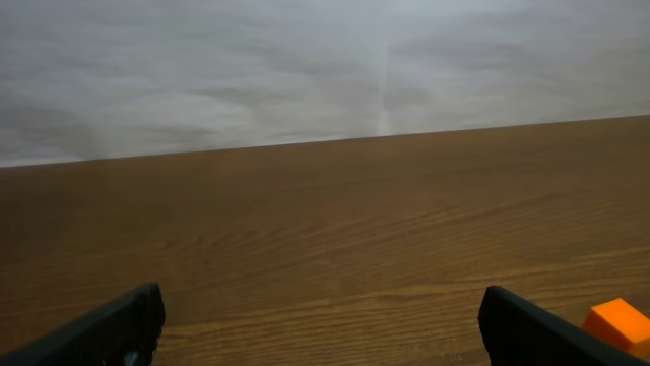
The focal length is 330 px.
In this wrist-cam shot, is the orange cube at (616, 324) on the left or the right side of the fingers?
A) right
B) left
A) right

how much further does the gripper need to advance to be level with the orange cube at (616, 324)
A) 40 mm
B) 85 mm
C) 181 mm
B) 85 mm

